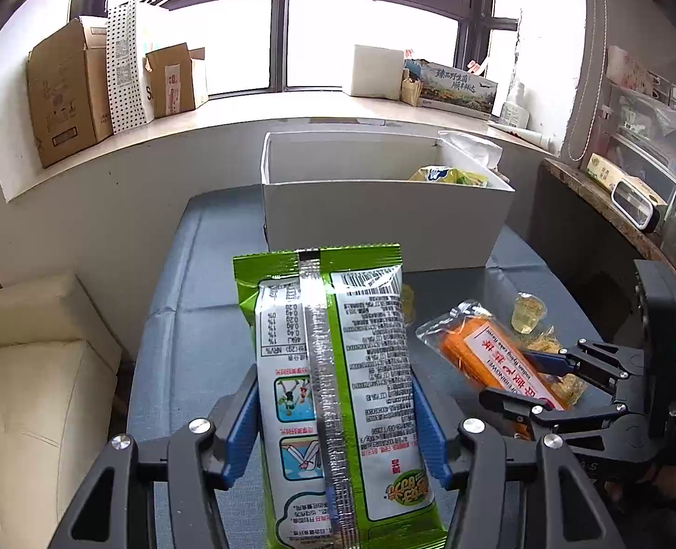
Question: Estimate the camera's range to the spot at <409, 413>.
a: 46 mm
b: 95 mm
c: 66 mm
Answer: b

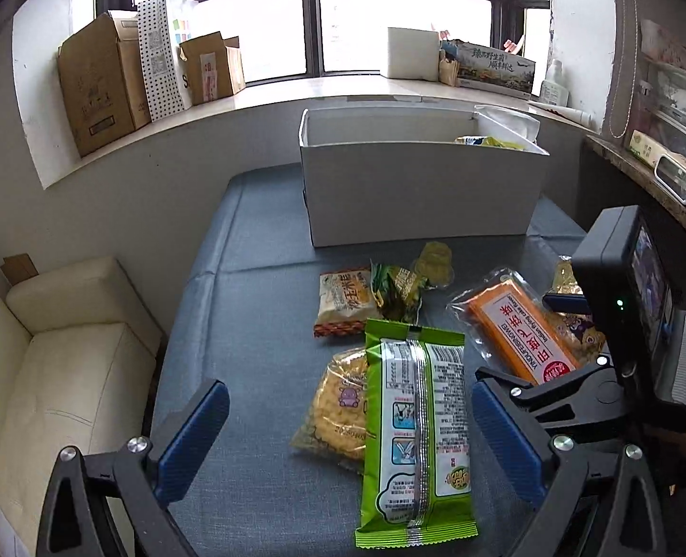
Question: Estimate the camera's range to the spot at <193, 337>.
a: 168 mm
b: 76 mm
c: 249 mm
d: 113 mm
Answer: c

